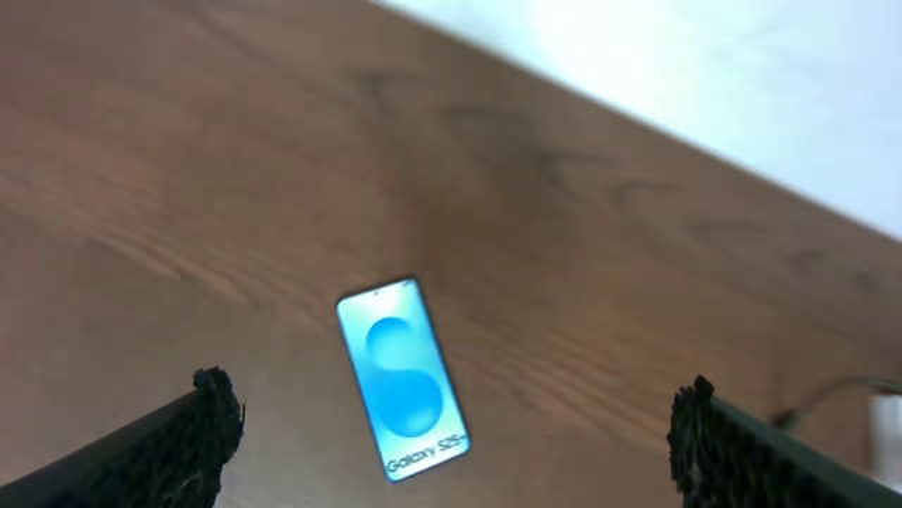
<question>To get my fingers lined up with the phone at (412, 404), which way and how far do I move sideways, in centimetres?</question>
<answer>3.5 centimeters left</answer>
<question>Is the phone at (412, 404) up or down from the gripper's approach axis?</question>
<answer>down</answer>
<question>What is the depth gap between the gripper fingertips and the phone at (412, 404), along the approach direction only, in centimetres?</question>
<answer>22.2 centimeters</answer>
